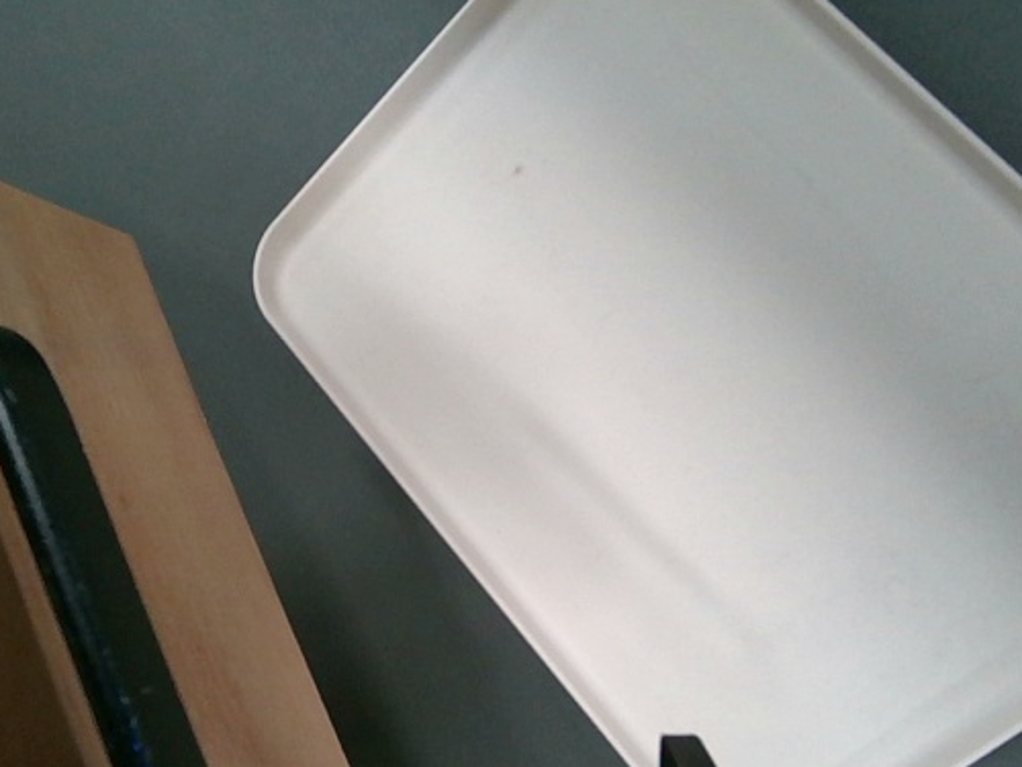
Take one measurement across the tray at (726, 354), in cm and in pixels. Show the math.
True span ≈ 26.7 cm
Opposite edges: (484, 584), (1000, 162)
Span in the image = √((1000 - 484)² + (584 - 162)²) = 667 px
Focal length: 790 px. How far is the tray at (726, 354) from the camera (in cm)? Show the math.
Depth = focal length · true span / span in the image = 790 · 26.7 / 667 = 31.6 cm
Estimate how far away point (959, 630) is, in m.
0.310
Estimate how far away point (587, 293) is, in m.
0.349
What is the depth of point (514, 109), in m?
0.354
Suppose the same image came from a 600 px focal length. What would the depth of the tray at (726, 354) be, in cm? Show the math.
Depth = focal length · true span / span in the image = 600 · 26.7 / 667 = 24.0 cm
